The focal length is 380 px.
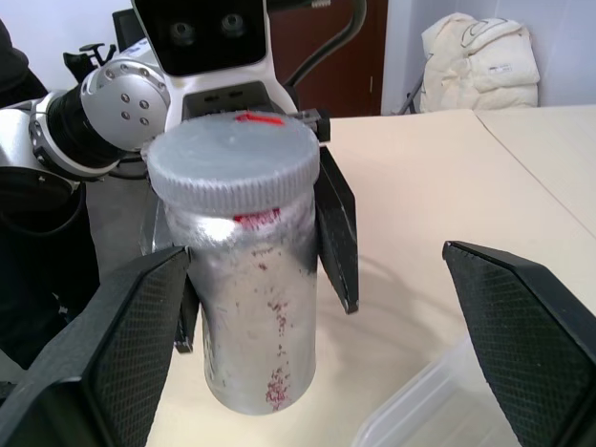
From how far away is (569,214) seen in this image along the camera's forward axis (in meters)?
0.422

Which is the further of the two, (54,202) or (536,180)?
(536,180)

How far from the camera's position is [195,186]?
3.45 inches

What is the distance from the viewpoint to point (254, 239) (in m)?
0.095

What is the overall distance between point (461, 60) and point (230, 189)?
1145 millimetres

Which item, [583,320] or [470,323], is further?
[470,323]

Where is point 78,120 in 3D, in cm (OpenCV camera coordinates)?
(-13.9, -6.5, 23.5)

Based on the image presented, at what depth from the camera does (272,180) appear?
0.089m

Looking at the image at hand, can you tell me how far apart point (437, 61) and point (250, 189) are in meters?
1.227

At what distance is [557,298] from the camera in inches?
2.69

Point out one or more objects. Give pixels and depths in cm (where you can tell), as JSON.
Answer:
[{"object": "jar", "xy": [246, 299], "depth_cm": 10.5}, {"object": "box", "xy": [448, 410]}]

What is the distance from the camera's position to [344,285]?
0.109 metres

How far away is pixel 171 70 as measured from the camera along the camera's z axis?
13.8cm

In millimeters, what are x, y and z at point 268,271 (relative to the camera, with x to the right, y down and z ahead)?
(-8, 13, 102)

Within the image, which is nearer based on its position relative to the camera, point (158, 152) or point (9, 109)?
point (158, 152)

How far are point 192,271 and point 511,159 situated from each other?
1.758ft

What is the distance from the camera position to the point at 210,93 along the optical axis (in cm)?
14.8

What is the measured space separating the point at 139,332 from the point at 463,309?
0.076m
